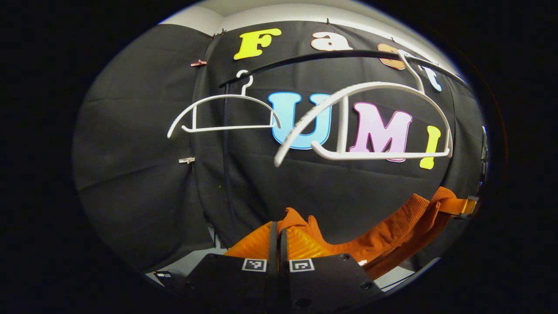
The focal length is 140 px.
(1) Guess how far point [186, 218] is from the lens. (in mm) A rough figure will do. Format: JSON
Solution: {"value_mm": 761}
(2) Is point [375, 200] less than 300 mm from the camera? Format: JSON
Solution: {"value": false}
(3) Please determine how far apart point [250, 158] and point [202, 74] are. (in mm) A rough figure will do. Format: JSON
Solution: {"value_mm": 744}
(4) What's the camera depth reading for point [170, 189] (mm)? A rough figure will do. Format: JSON
Solution: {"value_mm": 652}
(5) Could you estimate how far point [202, 74] is from the camera (mm)? A rough figure will do. Format: JSON
Solution: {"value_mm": 663}
(6) What distance is point [258, 76] from the camera at (mm)? A rough figure will do. Format: JSON
Solution: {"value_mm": 624}
